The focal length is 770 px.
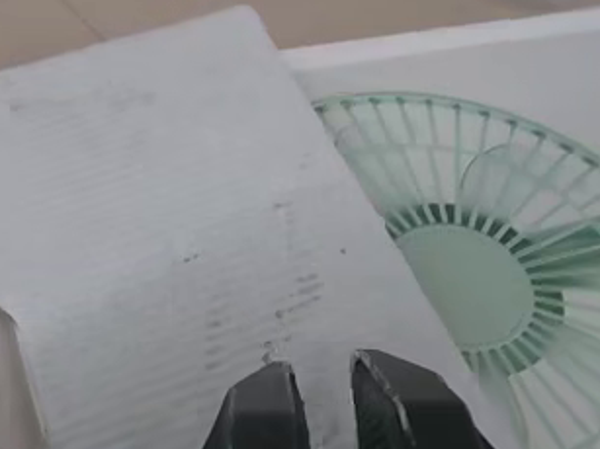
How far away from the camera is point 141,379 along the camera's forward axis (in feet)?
0.372

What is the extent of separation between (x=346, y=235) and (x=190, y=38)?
0.206 feet

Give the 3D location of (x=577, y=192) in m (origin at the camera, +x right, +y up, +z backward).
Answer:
(0.060, 0.007, -0.172)

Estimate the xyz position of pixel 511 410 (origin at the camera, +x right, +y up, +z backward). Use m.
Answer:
(0.036, -0.032, -0.130)

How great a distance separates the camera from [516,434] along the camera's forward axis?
0.415ft

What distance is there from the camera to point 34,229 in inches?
5.14

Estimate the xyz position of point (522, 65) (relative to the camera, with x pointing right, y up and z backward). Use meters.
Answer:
(0.056, 0.040, -0.202)

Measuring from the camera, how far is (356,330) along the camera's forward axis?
0.117 m

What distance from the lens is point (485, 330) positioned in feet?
0.462

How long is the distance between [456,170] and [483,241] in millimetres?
20

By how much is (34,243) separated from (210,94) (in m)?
0.049

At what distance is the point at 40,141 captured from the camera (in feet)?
0.476

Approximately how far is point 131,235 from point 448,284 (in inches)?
2.37

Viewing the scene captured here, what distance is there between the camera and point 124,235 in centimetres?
13.2

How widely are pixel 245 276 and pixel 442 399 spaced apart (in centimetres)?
5.5

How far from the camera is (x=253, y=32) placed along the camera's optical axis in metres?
0.171

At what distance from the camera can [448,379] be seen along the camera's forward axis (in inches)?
4.45
